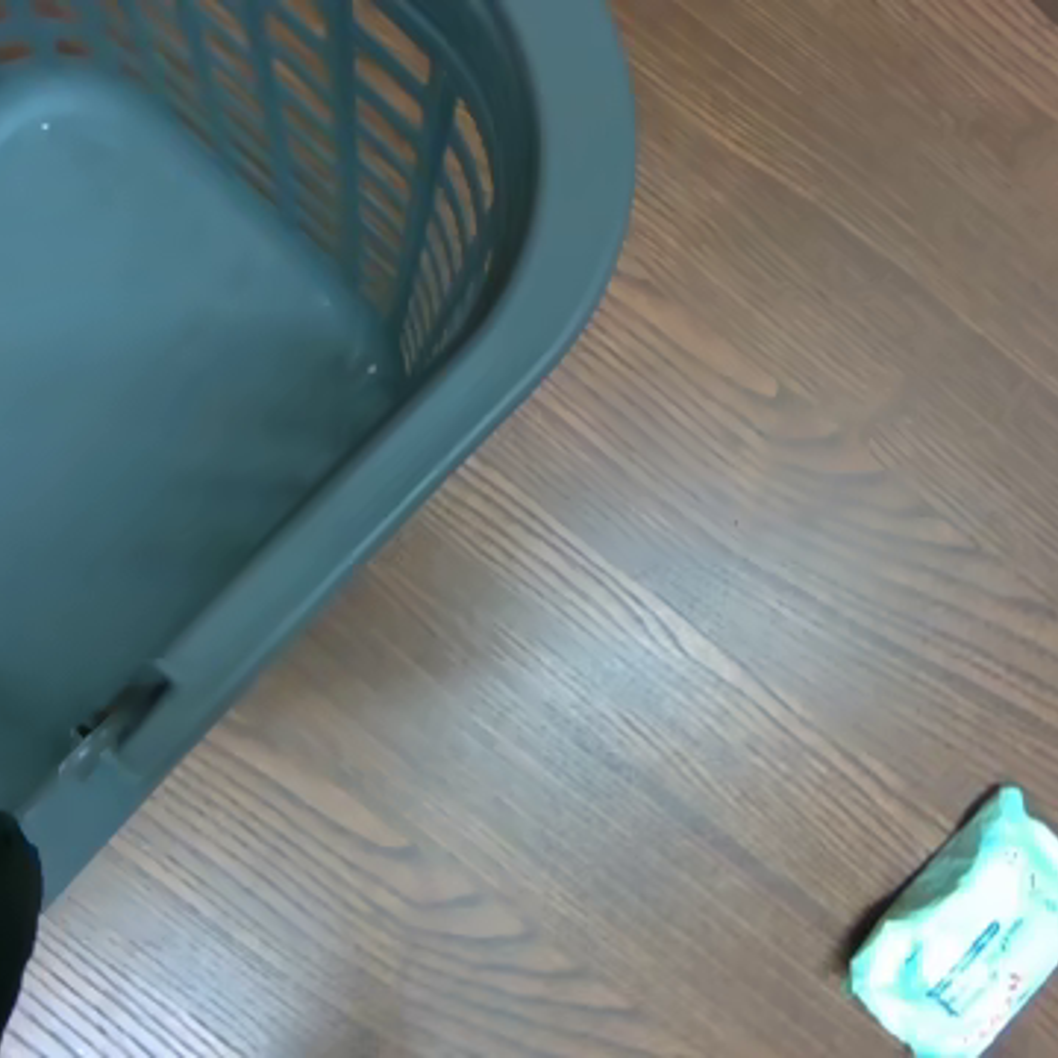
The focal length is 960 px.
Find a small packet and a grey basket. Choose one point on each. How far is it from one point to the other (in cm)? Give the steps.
Small packet: pixel (974, 936), depth ≈ 44.9 cm
Grey basket: pixel (101, 277), depth ≈ 43.9 cm
Difference in the image plane ≈ 51.2 cm
Depth difference = 44.9 - 43.9 = 1.0 cm
Distance = √(difference in the image plane² + depth difference²) = √(51.2² + 1.0²) = 51.2 cm
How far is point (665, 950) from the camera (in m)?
0.458
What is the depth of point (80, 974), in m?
0.429
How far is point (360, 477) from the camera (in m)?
0.173
